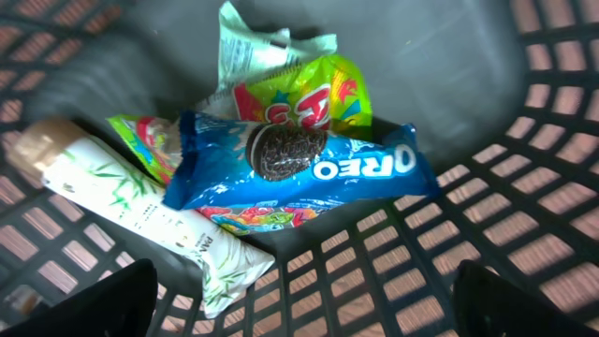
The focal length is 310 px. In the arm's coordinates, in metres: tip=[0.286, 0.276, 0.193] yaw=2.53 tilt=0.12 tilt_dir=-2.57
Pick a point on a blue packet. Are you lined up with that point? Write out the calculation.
Blue packet: at (255, 165)
Where the gripper would land: (292, 178)
Error right in the image ≈ -0.021 m
Error up in the image ≈ 0.009 m
Image right, in the arm's axes = (cos(yaw), sin(yaw)) = (cos(2.53), sin(2.53)) = (-0.819, 0.574)
Image up, in the arm's axes = (-sin(yaw), cos(yaw)) = (-0.574, -0.819)
Move = error right × image right + error up × image up = -0.021 × (-0.819, 0.574) + 0.009 × (-0.574, -0.819) = (0.012, -0.019) m
New position = tip + move = (0.286, 0.276) + (0.012, -0.019) = (0.298, 0.257) m
Length of the move = √(0.012² + (-0.019)²) = 0.022 m
Lined up (within 0.02 m)? 0.022 ≥ 0.02, so no
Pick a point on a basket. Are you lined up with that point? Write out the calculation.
Basket: at (481, 66)
Where the gripper would land: (292, 178)
Error right in the image ≈ 0.149 m
Error up in the image ≈ 0.062 m
Image right, in the arm's axes = (cos(yaw), sin(yaw)) = (cos(2.53), sin(2.53)) = (-0.819, 0.574)
Image up, in the arm's axes = (-sin(yaw), cos(yaw)) = (-0.574, -0.819)
Move = error right × image right + error up × image up = 0.149 × (-0.819, 0.574) + 0.062 × (-0.574, -0.819) = (-0.158, 0.035) m
New position = tip + move = (0.286, 0.276) + (-0.158, 0.035) = (0.128, 0.311) m
Length of the move = √((-0.158)² + 0.035²) = 0.162 m
Lined up (within 0.02 m)? 0.162 ≥ 0.02, so no
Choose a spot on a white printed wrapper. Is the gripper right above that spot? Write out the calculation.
White printed wrapper: at (90, 176)
Where the gripper would land: (292, 178)
Error right in the image ≈ -0.142 m
Error up in the image ≈ -0.014 m
Image right, in the arm's axes = (cos(yaw), sin(yaw)) = (cos(2.53), sin(2.53)) = (-0.819, 0.574)
Image up, in the arm's axes = (-sin(yaw), cos(yaw)) = (-0.574, -0.819)
Move = error right × image right + error up × image up = -0.142 × (-0.819, 0.574) + (-0.014) × (-0.574, -0.819) = (0.124, -0.070) m
New position = tip + move = (0.286, 0.276) + (0.124, -0.070) = (0.410, 0.206) m
Length of the move = √(0.124² + (-0.070)²) = 0.142 m
Lined up (within 0.02 m)? 0.142 ≥ 0.02, so no
